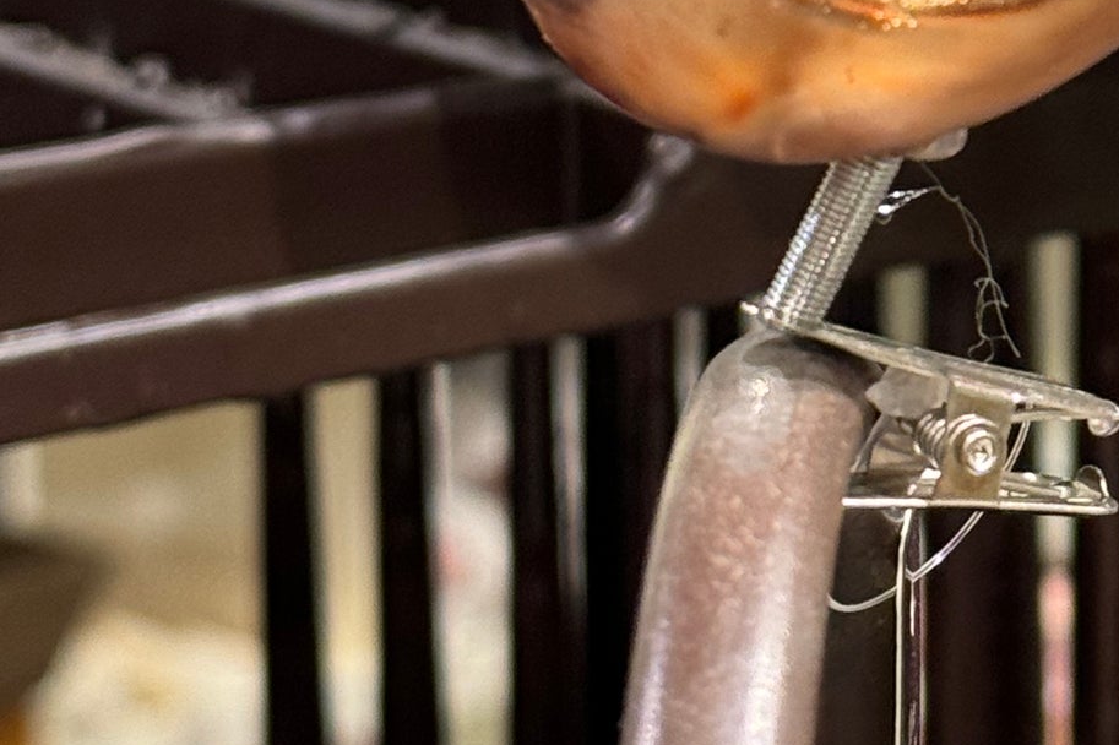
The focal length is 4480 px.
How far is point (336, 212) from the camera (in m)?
0.36
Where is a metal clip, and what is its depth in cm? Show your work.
Location: (962, 429)
Edge pixels: (744, 316), (1113, 500)
Span in pixels = sqrt((1113 - 744)**2 + (500 - 316)**2) = 412 px
Physical span ~ 3.0 cm
Depth = focal length * physical span / span in pixels = 4480 * 3.0 / 412 = 32.6 cm
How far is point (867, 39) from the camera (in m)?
0.30
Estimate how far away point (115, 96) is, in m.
0.39
